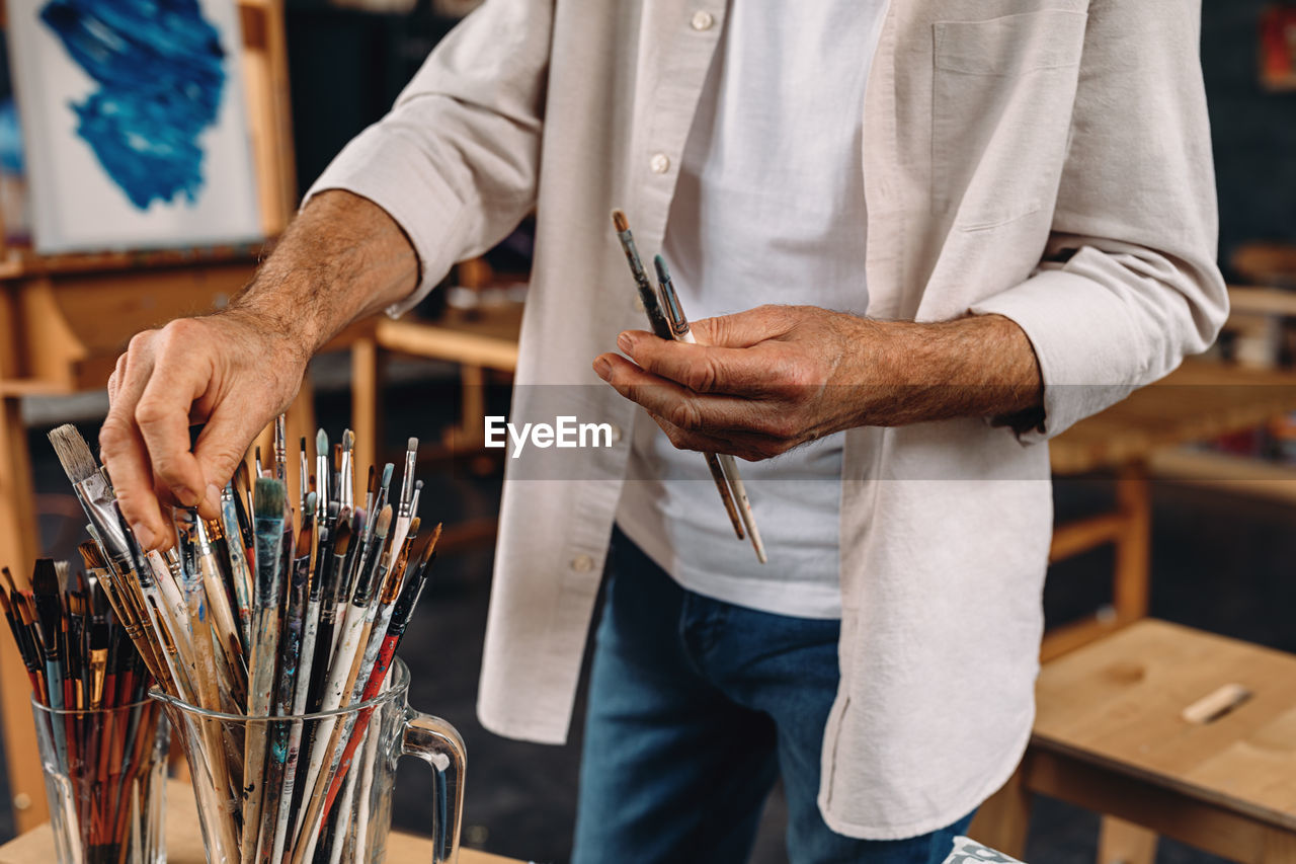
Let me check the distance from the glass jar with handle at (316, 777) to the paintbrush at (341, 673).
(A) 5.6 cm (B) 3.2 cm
A
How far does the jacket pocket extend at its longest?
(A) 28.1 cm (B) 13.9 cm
B
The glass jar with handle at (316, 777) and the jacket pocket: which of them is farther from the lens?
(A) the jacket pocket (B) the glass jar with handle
A
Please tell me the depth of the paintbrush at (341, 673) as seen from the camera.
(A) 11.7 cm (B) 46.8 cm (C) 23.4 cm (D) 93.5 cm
D
